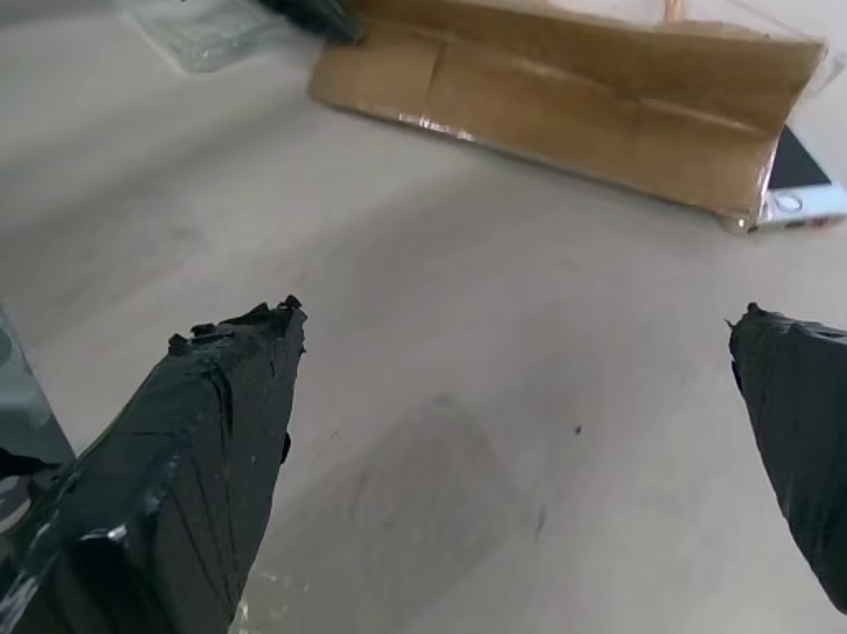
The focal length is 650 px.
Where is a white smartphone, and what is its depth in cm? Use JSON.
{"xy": [801, 197], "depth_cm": 24.7}
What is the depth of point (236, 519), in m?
0.075
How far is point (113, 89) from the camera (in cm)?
30.6
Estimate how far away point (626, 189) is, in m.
0.255
